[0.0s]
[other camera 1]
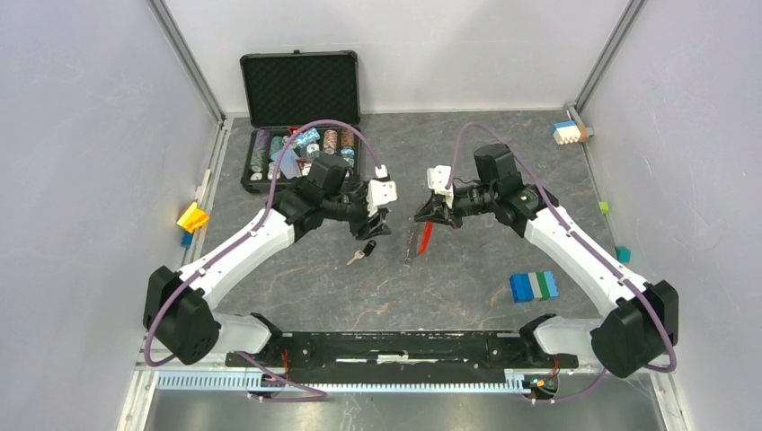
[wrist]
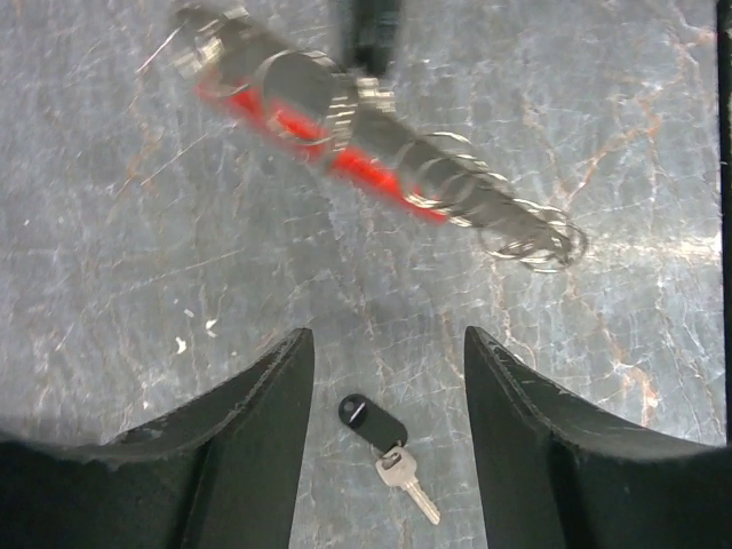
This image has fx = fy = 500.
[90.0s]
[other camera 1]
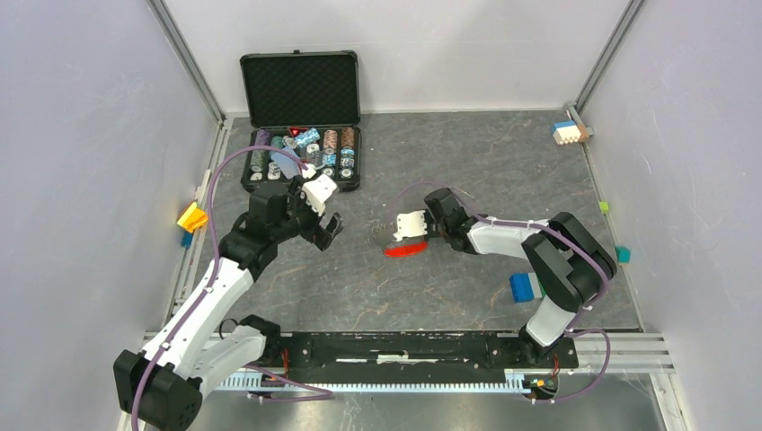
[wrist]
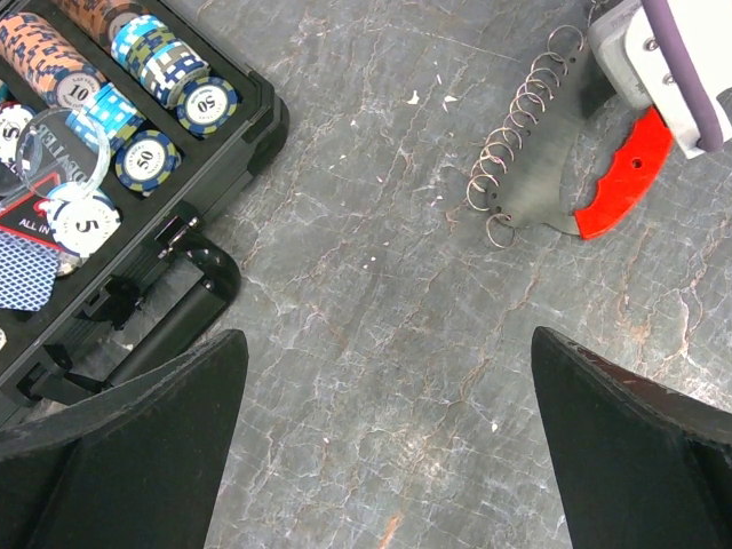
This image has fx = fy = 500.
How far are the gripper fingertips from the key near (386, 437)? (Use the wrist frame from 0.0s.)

Approximately 180 mm.

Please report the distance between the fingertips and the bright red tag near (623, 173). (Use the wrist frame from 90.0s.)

Approximately 236 mm.

